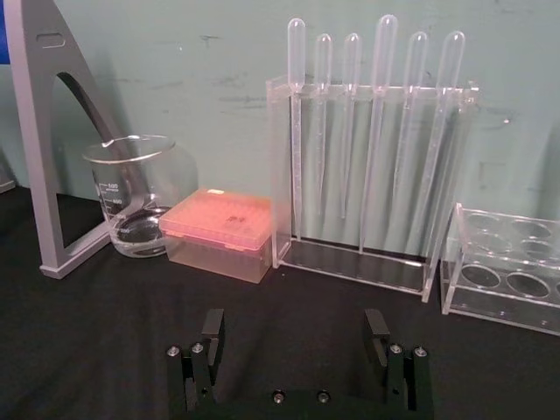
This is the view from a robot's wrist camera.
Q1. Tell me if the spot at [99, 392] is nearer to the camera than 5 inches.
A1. Nope

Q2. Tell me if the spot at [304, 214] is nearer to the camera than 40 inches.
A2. Yep

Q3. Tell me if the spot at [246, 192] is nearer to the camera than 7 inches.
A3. Nope

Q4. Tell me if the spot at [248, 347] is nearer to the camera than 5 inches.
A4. Nope

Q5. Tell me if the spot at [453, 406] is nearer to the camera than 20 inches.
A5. Yep

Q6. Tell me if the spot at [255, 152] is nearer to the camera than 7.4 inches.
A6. Nope

